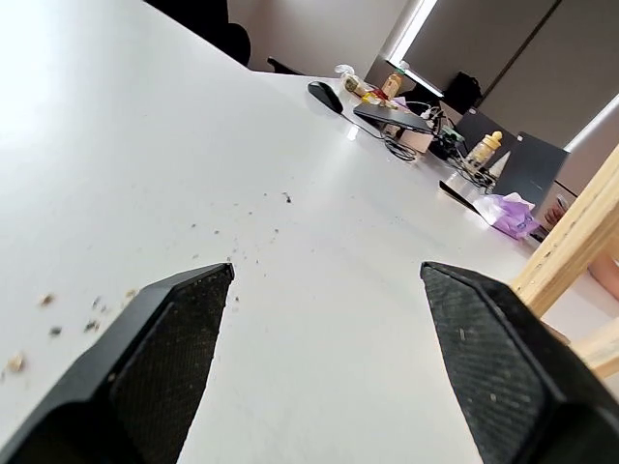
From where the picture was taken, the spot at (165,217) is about 17.9 cm away.
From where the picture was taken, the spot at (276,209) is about 25.0 cm away.
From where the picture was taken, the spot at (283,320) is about 16.7 cm away.
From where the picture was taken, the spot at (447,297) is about 8.3 cm away.
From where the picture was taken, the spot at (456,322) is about 7.7 cm away.
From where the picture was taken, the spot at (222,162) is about 26.0 cm away.
